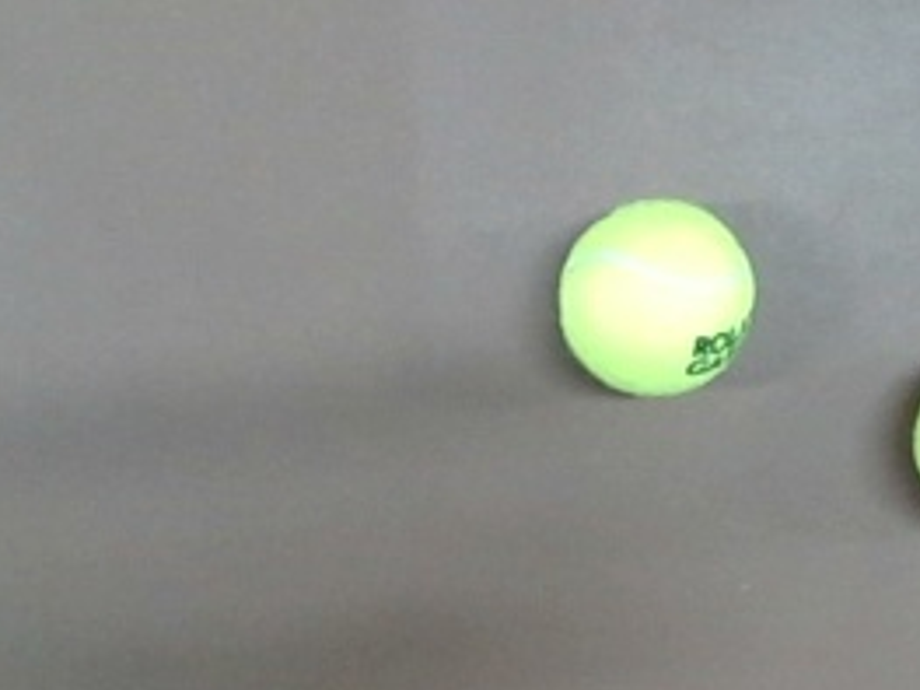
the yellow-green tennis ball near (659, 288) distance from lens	44.2cm
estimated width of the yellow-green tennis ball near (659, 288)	6.5cm
